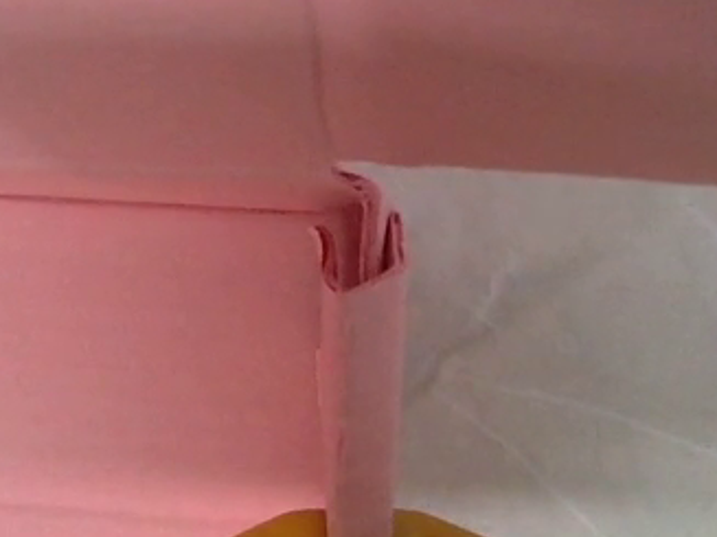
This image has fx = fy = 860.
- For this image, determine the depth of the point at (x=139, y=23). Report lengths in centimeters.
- That's 10.2 centimeters.
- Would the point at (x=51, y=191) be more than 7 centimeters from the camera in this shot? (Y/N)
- Y.
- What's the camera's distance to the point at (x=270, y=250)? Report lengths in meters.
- Approximately 0.107 meters.
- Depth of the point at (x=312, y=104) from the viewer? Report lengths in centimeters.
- 10.3 centimeters from the camera.
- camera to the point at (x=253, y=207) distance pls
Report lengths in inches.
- The camera is 4.2 inches from the point at (x=253, y=207).
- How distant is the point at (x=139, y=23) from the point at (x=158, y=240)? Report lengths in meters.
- Somewhere around 0.027 meters.
